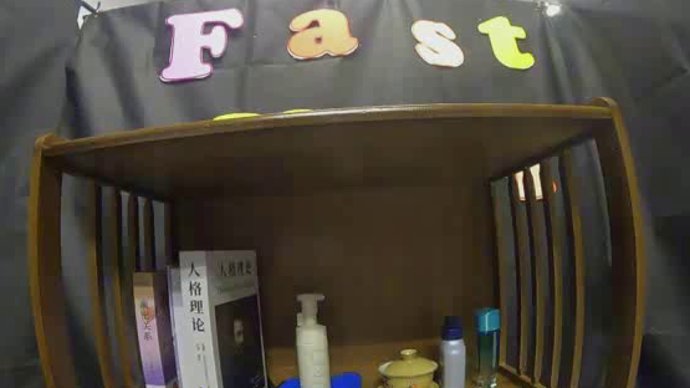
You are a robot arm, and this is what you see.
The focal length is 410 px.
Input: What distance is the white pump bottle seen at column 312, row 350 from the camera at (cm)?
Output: Around 50.6 cm.
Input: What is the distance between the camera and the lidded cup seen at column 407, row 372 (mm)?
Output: Close to 487 mm.
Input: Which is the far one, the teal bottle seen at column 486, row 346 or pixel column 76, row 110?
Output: Pixel column 76, row 110 lies farther out.
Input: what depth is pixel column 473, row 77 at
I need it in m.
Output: Depth: 1.195 m.
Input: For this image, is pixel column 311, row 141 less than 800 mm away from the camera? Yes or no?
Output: yes
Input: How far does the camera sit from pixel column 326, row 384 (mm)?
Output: I'd say 504 mm.
